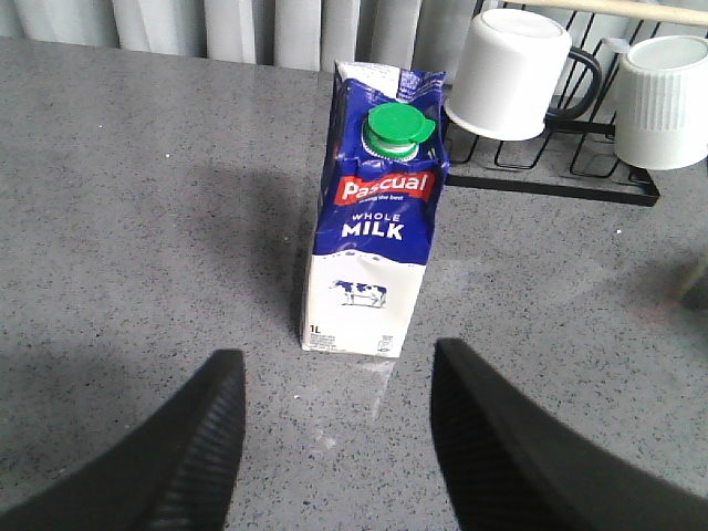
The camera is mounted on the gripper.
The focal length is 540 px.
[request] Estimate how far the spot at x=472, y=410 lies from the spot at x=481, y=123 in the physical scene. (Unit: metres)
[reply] It's about 0.431 metres.
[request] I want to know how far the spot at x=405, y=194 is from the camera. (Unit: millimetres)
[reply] Roughly 301 millimetres.
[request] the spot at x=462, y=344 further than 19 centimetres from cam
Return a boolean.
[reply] false
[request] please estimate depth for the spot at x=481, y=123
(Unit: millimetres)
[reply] Looks like 488 millimetres.
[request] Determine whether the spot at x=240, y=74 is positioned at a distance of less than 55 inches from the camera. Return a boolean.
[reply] true
